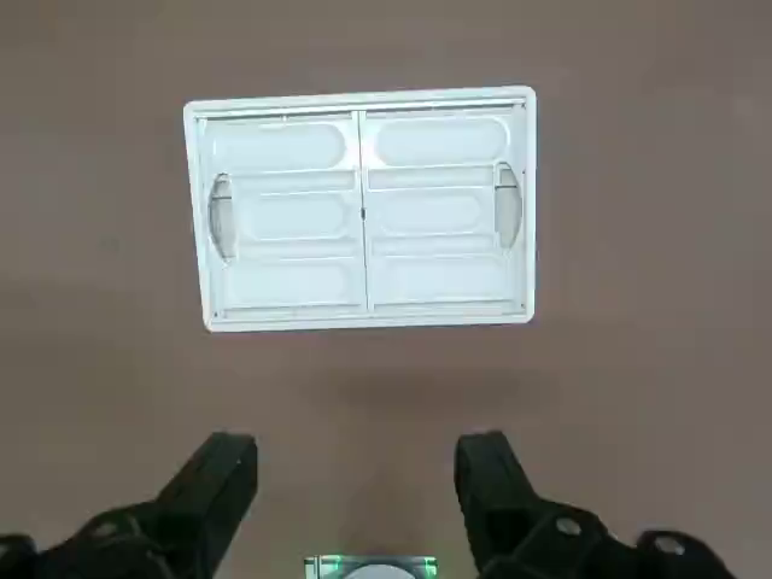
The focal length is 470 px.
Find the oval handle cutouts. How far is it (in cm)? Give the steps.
Pixel: (222, 215)
Opposite edges: (216, 178), (225, 261)
Apparent size = sqrt((225 - 216)^2 + (261 - 178)^2) = 83 px
True size: about 10.3 cm
Distance = focal length * true size / apparent size = 470 * 10.3 / 83 = 58.3 cm
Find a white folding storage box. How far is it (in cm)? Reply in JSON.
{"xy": [360, 208], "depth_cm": 57.6}
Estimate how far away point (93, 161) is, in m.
0.603
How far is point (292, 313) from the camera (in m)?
0.599
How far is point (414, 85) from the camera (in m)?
0.574
